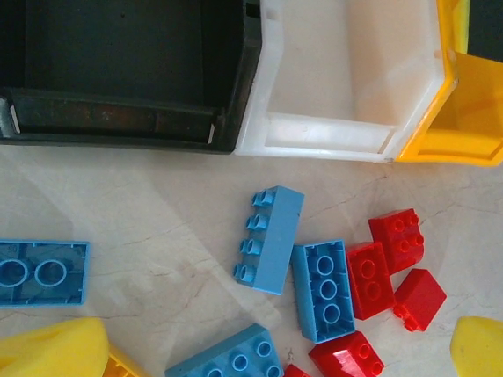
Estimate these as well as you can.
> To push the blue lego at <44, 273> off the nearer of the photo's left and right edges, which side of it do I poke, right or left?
Right.
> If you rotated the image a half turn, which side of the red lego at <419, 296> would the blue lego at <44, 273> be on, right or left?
Right.
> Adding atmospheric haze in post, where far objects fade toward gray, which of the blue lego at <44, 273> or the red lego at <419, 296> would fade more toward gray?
The red lego.
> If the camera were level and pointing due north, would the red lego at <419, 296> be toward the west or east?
East.
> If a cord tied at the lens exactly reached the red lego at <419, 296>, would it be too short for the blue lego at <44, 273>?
No.
